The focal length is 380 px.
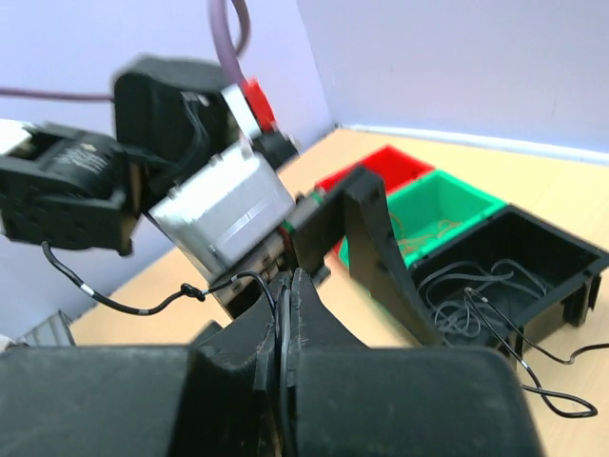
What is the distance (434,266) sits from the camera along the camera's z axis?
0.412m

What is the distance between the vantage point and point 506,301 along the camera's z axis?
16.31 inches

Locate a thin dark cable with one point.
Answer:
[149, 311]

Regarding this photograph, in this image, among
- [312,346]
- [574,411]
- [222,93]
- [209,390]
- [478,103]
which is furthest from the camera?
[478,103]

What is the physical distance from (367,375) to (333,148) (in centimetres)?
83.4

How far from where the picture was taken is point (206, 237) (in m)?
0.132

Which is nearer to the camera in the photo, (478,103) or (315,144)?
(478,103)

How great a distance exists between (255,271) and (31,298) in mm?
674

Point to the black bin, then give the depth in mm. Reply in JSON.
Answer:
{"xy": [519, 271], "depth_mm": 437}

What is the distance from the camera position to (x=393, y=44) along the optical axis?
71.4 centimetres

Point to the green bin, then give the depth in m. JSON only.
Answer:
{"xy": [440, 204], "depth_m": 0.528}

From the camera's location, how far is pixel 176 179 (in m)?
0.226

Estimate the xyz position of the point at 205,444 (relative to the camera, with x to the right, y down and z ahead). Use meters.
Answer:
(-0.010, 0.021, 0.037)

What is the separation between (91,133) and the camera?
253 mm

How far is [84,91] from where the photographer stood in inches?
24.23

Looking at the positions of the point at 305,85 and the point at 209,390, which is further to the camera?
the point at 305,85

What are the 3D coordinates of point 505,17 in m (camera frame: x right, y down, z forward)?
(0.293, -0.313, 0.546)

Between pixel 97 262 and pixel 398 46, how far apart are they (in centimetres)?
70.7

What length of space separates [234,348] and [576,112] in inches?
26.24

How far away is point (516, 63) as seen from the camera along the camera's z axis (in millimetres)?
574
